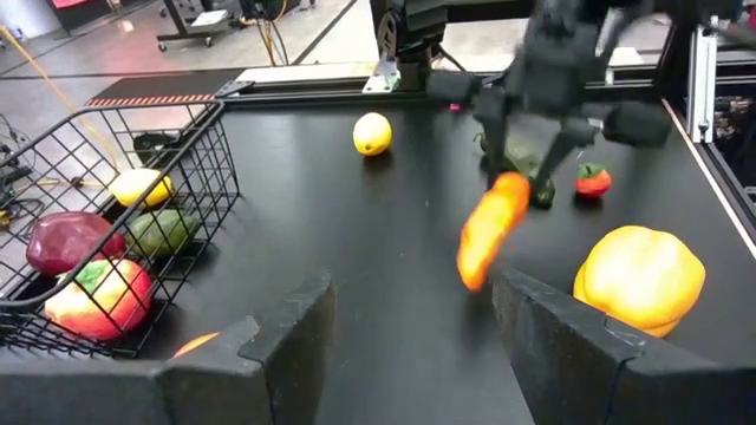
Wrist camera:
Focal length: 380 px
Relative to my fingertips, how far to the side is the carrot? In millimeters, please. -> right 70 mm
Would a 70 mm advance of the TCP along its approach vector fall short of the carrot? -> yes
